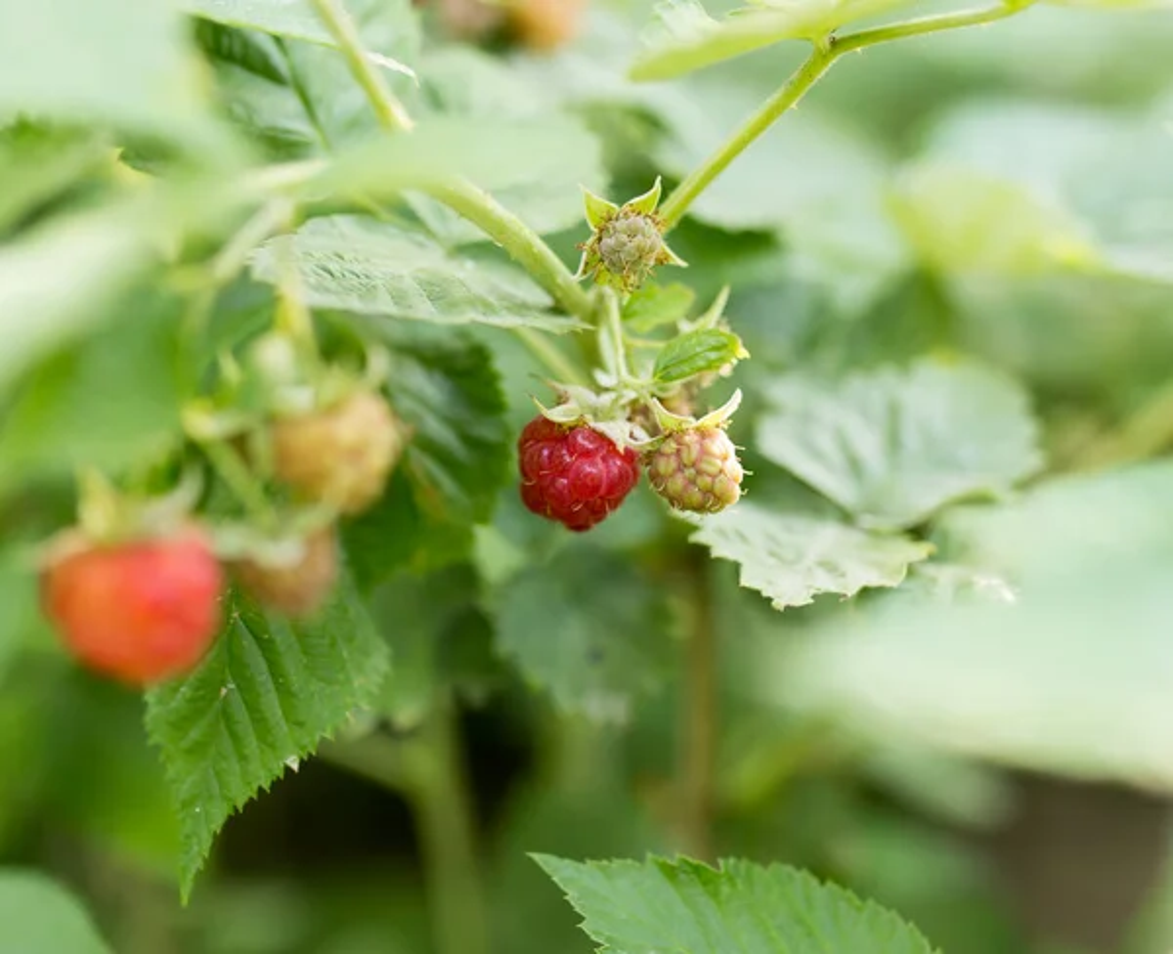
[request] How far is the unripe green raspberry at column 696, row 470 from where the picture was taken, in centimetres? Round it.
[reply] That's 29 centimetres.
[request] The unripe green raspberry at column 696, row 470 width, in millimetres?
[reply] 12 millimetres wide.
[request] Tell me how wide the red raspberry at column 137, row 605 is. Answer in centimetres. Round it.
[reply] That'd be about 2 centimetres.
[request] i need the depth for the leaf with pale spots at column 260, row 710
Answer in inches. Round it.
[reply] Looks like 13 inches.
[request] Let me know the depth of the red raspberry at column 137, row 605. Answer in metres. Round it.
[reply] Depth: 0.24 metres.
